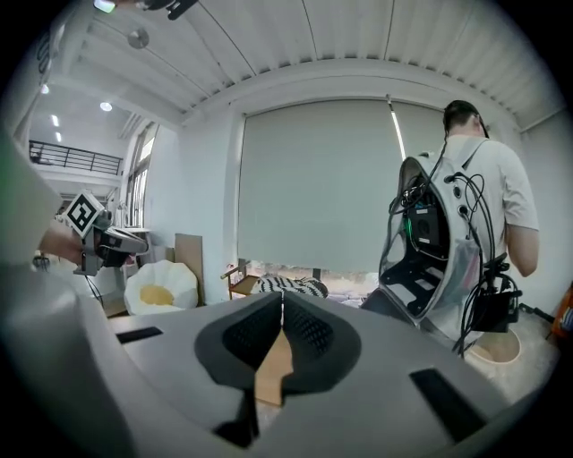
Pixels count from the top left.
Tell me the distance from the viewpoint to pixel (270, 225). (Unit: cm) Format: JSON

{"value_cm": 133.7}

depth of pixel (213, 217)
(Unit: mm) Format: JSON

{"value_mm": 1341}

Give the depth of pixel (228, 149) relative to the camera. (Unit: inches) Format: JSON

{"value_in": 50.3}

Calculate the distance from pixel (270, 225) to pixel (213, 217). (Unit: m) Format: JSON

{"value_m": 0.629}

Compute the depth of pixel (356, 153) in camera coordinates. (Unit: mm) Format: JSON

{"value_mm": 1052}

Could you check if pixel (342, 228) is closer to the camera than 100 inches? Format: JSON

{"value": true}

